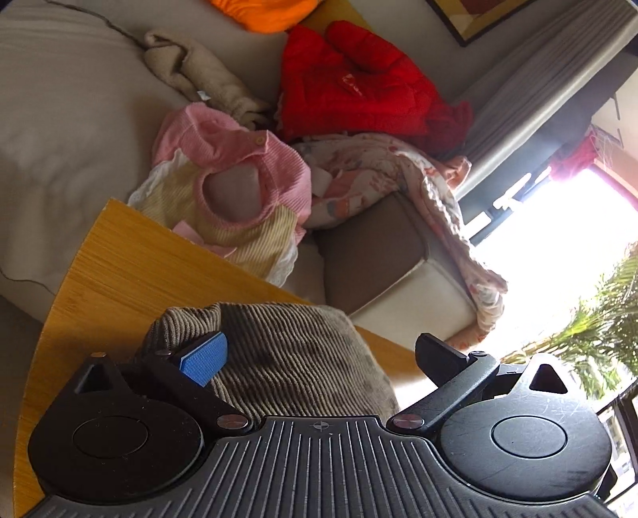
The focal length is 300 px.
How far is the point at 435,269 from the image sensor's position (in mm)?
404

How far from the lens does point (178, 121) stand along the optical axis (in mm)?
347

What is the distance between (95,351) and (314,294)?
368 mm

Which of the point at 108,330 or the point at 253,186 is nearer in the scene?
the point at 108,330

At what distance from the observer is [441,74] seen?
0.92m

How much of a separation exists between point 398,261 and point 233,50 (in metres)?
0.67

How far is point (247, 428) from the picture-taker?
0.06 meters

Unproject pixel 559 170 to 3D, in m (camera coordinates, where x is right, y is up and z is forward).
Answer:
(1.699, 0.660, 1.528)

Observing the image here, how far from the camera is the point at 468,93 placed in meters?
0.85

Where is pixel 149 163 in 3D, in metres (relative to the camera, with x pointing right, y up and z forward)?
(-0.232, 0.137, 0.343)

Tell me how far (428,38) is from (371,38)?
40.1cm

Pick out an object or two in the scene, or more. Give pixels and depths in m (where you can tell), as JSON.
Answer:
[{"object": "sofa", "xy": [72, 120]}, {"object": "red jacket", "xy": [359, 88], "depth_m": 0.621}]

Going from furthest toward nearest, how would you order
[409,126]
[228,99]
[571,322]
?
1. [571,322]
2. [409,126]
3. [228,99]

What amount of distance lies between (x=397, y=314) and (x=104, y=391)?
43.5 centimetres

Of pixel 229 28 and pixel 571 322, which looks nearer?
pixel 229 28

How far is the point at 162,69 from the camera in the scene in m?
0.47

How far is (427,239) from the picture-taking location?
41.5 centimetres

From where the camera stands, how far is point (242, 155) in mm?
361
